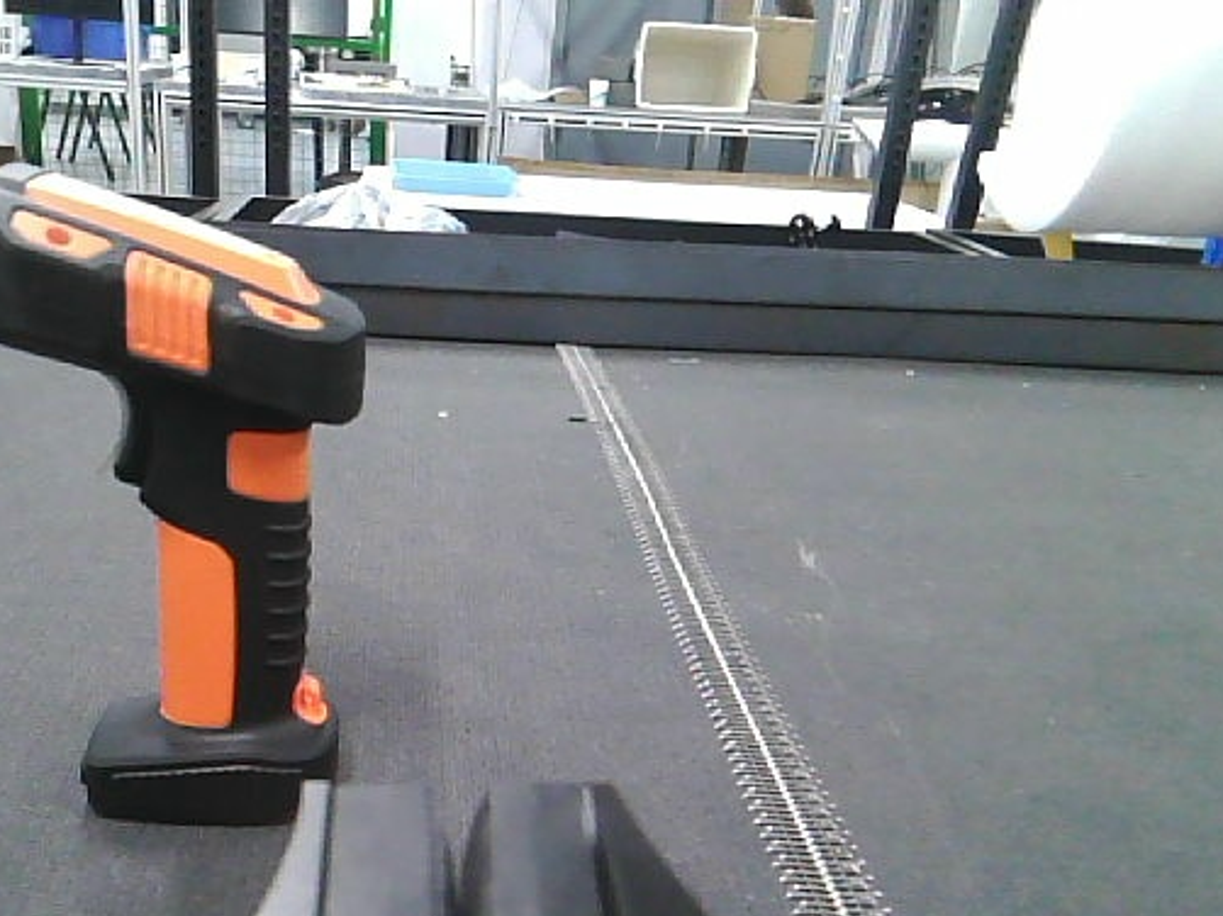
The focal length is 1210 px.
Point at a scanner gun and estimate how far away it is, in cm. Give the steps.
Pixel: (196, 488)
Opposite edges: (170, 213), (170, 822)
Size in pixels = 822 - 213 = 609 px
Real size ~ 17.4 cm
Distance from the camera = focal length * real size / size in pixels = 1210 * 17.4 / 609 = 34.6 cm
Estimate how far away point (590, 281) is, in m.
0.946
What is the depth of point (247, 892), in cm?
33.4
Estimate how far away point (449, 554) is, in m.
0.565
